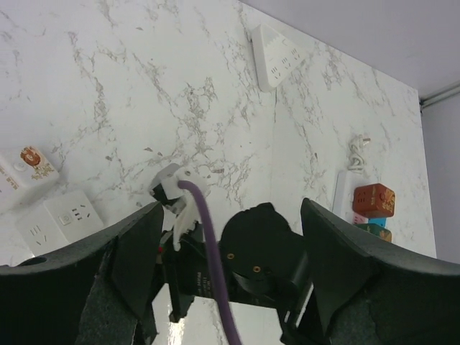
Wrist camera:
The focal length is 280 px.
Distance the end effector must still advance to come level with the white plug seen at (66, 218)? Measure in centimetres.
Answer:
Around 8.9 centimetres forward.
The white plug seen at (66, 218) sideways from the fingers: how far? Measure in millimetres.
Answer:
Maybe 197 millimetres to the left.
